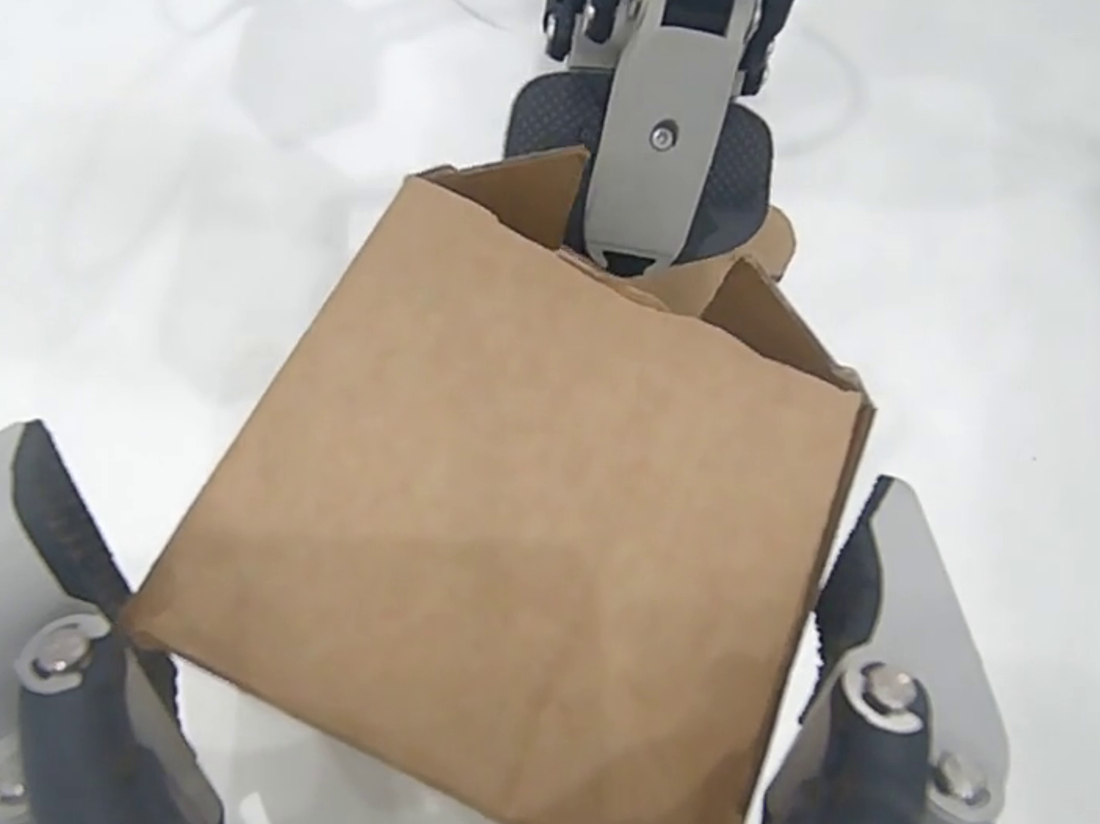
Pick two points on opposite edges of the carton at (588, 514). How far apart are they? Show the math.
Real span ≈ 8.2 cm
Edge pixels: (289, 360), (799, 622)
Apparent span = √((799 - 289)² + (622 - 360)²) = 573 px
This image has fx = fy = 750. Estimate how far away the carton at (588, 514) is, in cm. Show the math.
Depth = focal length × real span / apparent span = 750 × 8.2 / 573 = 10.7 cm
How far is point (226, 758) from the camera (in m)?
0.154
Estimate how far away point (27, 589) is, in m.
0.087
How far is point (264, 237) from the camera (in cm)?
20.3
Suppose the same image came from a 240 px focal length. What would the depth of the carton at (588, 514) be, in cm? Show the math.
Depth = focal length × real span / apparent span = 240 × 8.2 / 573 = 3.4 cm
